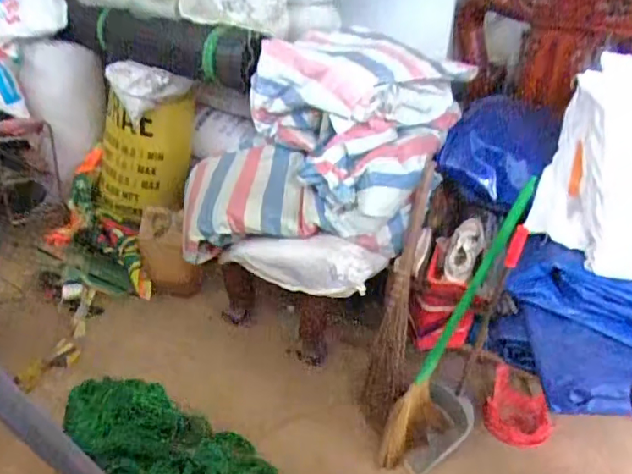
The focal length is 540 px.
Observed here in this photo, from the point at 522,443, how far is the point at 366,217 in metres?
0.85

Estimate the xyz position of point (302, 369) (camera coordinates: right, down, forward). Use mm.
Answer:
(-51, 501, 2035)

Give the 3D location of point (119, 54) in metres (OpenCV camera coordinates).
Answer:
(-0.941, -0.874, 2.579)

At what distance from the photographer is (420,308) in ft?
5.84

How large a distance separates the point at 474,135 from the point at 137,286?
54.86 inches

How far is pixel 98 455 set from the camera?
142.9 cm

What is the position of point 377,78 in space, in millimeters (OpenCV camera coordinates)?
(176, -452, 1532)

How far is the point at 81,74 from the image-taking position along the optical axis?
2.24m

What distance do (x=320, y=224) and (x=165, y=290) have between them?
81.7 cm

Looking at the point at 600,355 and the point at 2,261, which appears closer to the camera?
the point at 600,355

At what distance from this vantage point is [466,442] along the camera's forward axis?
169.6 centimetres

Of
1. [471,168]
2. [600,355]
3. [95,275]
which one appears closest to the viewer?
[600,355]

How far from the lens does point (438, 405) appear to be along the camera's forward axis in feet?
5.67

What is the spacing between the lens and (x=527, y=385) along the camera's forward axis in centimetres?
186.4

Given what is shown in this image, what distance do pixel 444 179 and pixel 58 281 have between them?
1537 millimetres

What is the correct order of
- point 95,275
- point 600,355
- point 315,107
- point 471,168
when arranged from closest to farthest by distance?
point 600,355
point 315,107
point 471,168
point 95,275

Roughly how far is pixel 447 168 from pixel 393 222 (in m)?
0.31

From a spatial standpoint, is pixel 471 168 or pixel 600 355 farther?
pixel 471 168

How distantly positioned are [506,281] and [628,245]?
1.004 ft

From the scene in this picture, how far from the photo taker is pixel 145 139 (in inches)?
91.43

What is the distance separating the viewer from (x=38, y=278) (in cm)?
210.8

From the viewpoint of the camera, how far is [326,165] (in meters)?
1.62
